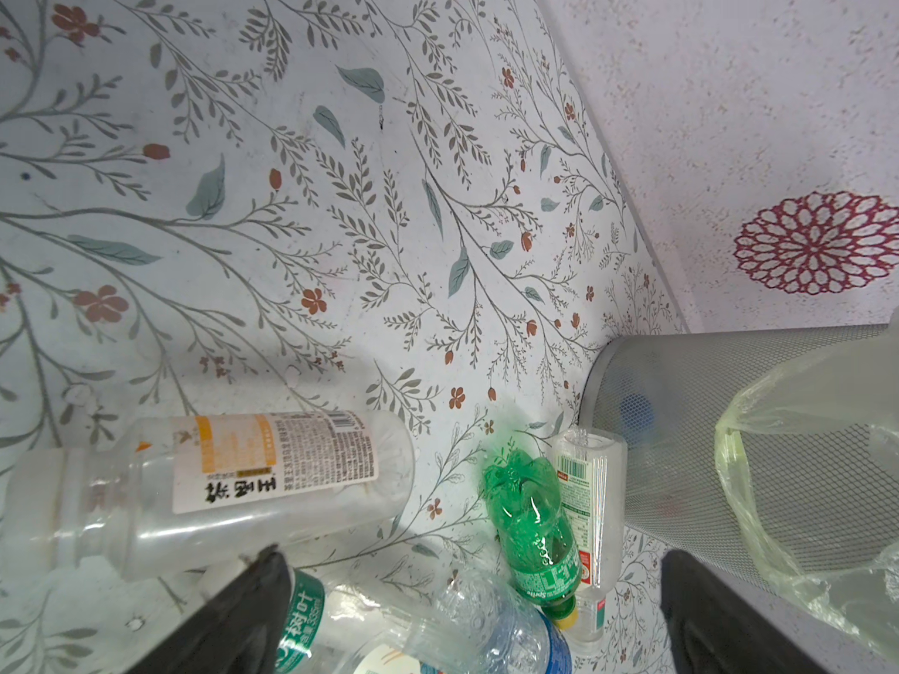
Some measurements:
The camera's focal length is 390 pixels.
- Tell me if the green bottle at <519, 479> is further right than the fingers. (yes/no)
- Yes.
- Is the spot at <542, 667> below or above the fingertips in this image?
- In the image, the spot at <542, 667> is below the fingertips.
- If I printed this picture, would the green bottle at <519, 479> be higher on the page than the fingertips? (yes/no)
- Yes.
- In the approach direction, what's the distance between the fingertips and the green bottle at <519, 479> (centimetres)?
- About 17 centimetres, forward only.
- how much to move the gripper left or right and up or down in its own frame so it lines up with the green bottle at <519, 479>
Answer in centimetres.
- It's 3 centimetres right and 13 centimetres down in the gripper's frame.
